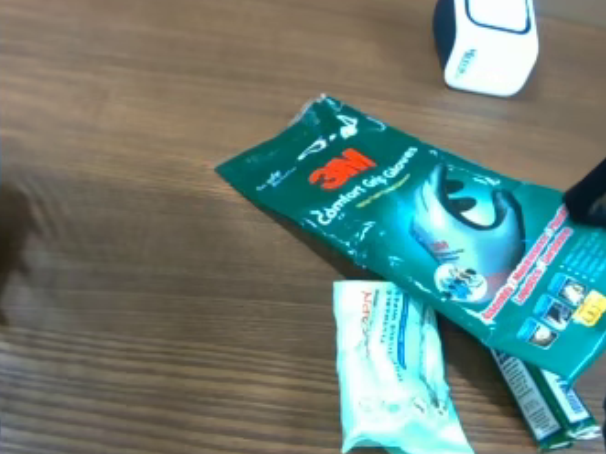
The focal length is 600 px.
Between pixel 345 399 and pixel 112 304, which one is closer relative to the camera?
pixel 345 399

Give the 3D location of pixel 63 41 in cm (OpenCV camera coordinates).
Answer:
(-21.4, -16.6, 52.1)

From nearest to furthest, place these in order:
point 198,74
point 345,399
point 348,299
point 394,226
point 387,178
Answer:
point 345,399 < point 348,299 < point 394,226 < point 387,178 < point 198,74

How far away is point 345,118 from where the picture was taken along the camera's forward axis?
1.682ft

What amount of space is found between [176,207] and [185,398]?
5.61 inches

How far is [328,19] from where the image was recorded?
2.080 feet

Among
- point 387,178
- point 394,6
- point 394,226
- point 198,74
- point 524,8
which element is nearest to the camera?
point 394,226

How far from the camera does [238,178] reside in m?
0.462

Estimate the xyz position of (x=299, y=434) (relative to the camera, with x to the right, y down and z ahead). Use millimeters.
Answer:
(-2, 121, 354)

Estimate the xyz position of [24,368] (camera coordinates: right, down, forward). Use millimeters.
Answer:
(-158, 80, 342)

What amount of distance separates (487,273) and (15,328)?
0.288 m

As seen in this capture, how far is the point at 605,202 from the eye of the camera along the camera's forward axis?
0.268 meters

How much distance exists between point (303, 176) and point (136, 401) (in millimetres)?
203

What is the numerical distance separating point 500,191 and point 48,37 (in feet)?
1.335

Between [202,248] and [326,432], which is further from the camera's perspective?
[202,248]

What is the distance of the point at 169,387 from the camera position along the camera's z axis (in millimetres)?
353

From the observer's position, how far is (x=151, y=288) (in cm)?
39.0

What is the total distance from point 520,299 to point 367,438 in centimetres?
12.1

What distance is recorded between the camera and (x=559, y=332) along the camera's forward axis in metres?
0.333

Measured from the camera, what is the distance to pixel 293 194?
445mm

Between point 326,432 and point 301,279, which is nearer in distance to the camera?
point 326,432

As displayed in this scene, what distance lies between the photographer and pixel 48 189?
42.0 centimetres

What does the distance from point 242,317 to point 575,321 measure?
20.0cm
